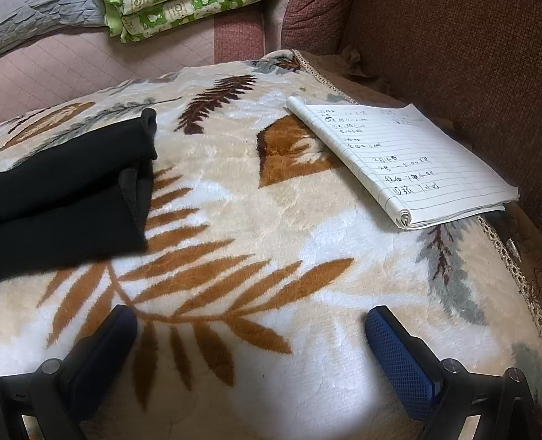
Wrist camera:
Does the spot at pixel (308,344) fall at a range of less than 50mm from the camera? No.
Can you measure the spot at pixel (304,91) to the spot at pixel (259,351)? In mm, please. 305
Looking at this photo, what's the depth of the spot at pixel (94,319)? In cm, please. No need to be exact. 9
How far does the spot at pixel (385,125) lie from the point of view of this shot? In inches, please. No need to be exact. 9
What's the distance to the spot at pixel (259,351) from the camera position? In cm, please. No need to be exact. 9
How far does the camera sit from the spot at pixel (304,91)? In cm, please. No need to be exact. 31
